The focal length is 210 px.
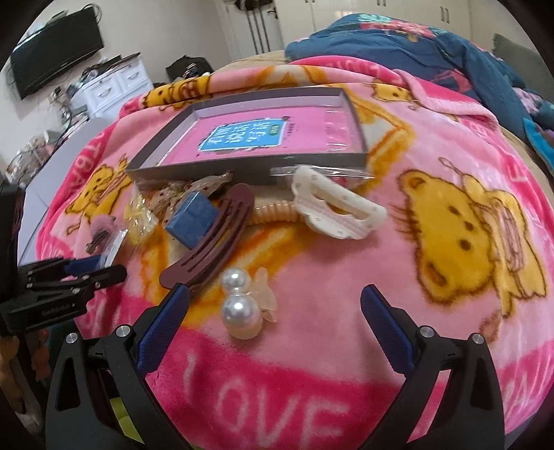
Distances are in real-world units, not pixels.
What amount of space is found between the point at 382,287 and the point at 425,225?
0.256ft

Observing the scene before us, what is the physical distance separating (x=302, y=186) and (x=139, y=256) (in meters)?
0.172

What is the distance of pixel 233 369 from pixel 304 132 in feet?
0.930

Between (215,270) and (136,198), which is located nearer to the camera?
(215,270)

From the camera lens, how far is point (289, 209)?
177 millimetres

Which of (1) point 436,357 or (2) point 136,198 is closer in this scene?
(1) point 436,357

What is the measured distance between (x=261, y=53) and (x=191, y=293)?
11.424ft

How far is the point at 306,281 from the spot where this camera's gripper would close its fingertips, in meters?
0.029

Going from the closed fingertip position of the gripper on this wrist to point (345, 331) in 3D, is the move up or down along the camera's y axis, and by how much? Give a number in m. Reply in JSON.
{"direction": "down", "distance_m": 0.030}

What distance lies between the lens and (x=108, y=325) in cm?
14.2

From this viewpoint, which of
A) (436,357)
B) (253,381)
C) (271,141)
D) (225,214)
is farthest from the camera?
(271,141)

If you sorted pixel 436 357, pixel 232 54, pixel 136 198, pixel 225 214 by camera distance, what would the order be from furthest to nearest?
pixel 232 54, pixel 136 198, pixel 225 214, pixel 436 357

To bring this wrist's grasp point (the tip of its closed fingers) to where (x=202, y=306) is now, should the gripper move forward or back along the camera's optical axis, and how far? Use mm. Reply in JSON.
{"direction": "forward", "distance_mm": 19}

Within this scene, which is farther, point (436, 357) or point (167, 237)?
point (167, 237)

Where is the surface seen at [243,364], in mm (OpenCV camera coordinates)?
(-21, 90, 119)

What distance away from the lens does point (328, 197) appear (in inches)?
5.85

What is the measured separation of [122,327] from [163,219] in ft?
0.482

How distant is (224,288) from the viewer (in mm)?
131

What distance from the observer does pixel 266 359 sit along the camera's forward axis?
119 millimetres

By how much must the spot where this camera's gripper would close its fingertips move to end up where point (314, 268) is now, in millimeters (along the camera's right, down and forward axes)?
(28, -6, 24)

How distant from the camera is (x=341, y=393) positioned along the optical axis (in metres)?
0.094

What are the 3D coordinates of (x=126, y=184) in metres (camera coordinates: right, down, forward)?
(-0.247, -0.072, 0.284)

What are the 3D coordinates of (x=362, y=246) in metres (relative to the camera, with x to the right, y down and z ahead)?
(0.068, 0.014, 0.158)

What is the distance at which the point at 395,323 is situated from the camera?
0.238 feet

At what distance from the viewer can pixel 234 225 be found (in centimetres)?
16.9

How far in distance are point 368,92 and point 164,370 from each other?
53.3 cm

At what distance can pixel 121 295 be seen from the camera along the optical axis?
158 mm
